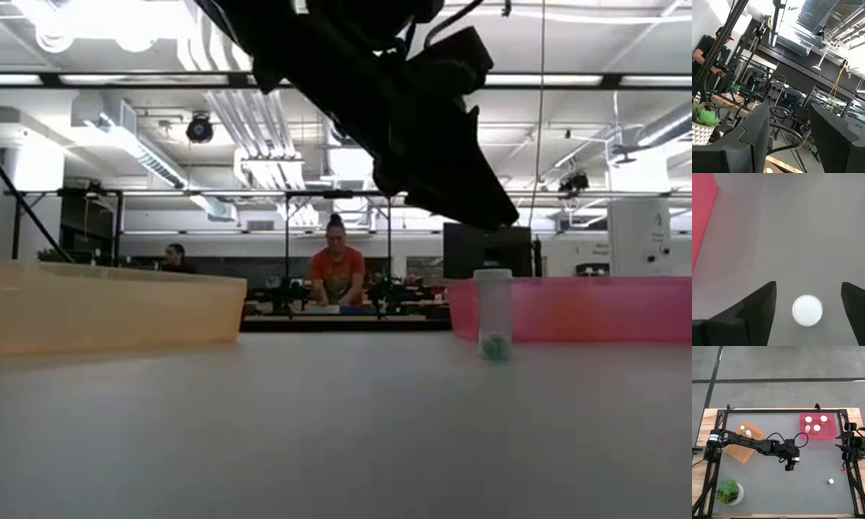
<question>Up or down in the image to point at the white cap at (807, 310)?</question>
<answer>down</answer>
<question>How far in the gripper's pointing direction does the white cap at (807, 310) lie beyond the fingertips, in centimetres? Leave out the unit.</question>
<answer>1.5</answer>
